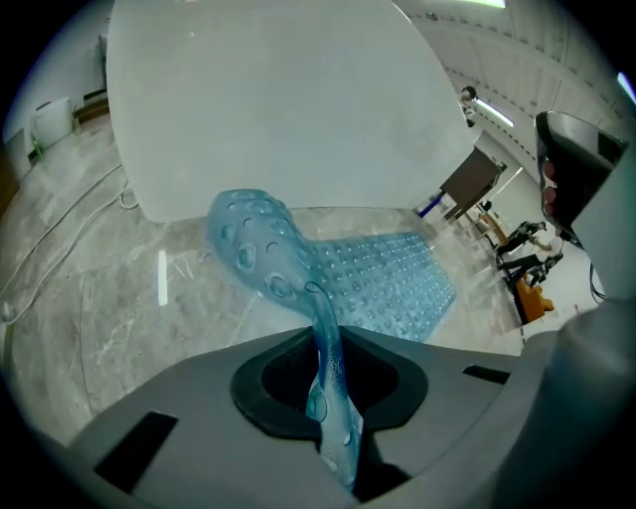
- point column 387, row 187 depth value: 59 cm
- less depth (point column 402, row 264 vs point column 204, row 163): point column 204, row 163
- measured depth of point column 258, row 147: 25 cm
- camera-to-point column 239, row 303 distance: 26 cm
